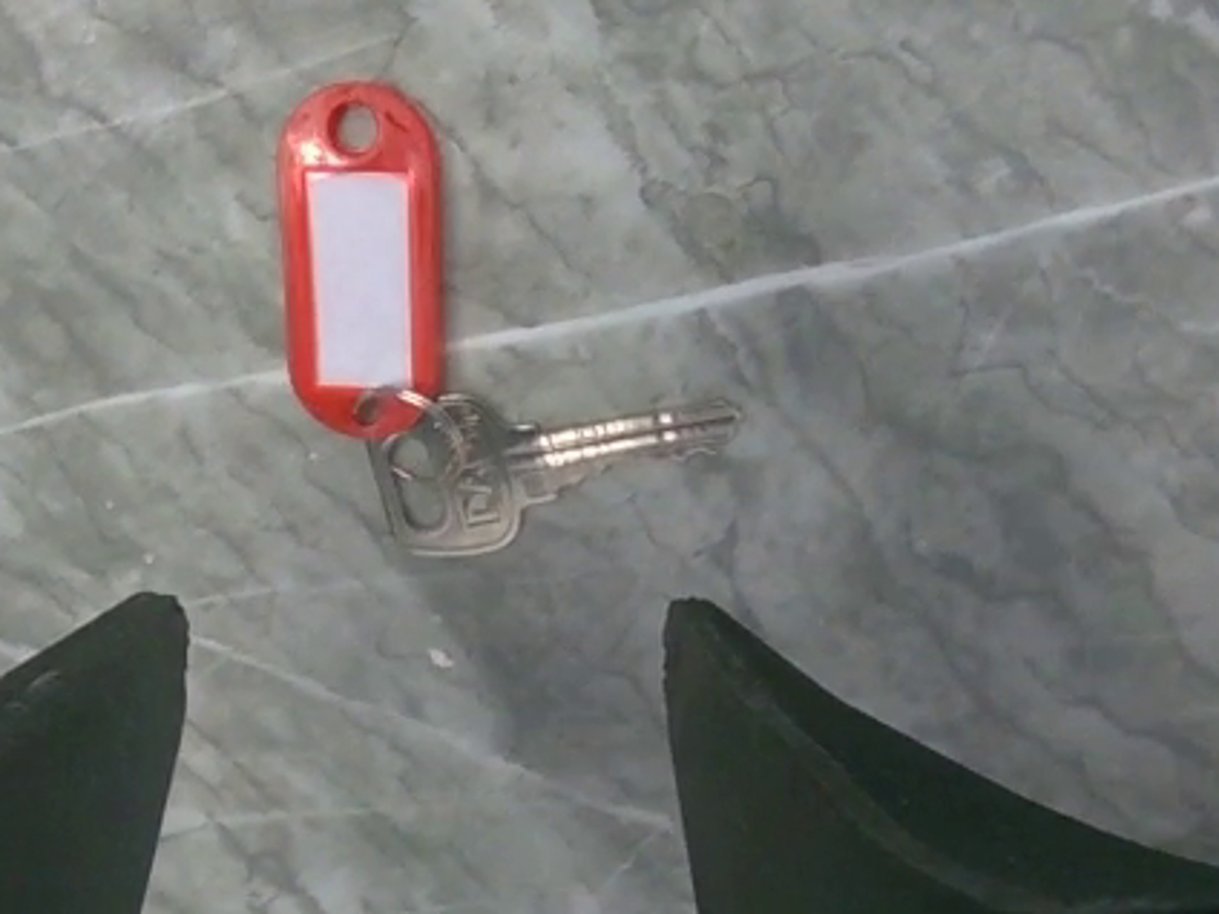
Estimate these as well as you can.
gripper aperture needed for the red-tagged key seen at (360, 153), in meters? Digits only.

0.022

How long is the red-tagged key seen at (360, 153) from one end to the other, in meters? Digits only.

0.049

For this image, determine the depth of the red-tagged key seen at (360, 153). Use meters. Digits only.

0.167

